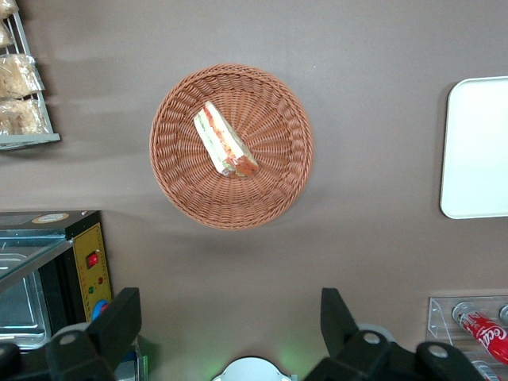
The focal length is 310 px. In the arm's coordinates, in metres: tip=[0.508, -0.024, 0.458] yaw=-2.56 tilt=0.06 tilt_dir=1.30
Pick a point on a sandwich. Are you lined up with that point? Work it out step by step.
Sandwich: pixel (225, 139)
Where the gripper would land: (258, 174)
Error right in the image ≈ -0.051 m
Error up in the image ≈ 0.071 m
Image right, in the arm's axes = (cos(yaw), sin(yaw)) = (cos(-2.56), sin(-2.56)) = (-0.836, -0.549)
Image up, in the arm's axes = (-sin(yaw), cos(yaw)) = (0.549, -0.836)
Move = error right · image right + error up · image up = -0.051 · (-0.836, -0.549) + 0.071 · (0.549, -0.836) = (0.082, -0.031) m
Target = tip + move = (0.508, -0.024) + (0.082, -0.031) = (0.590, -0.055) m
Length of the move = √(0.082² + (-0.031)²) = 0.088 m
Lined up (within 0.02 m)? 0.088 ≥ 0.02, so no
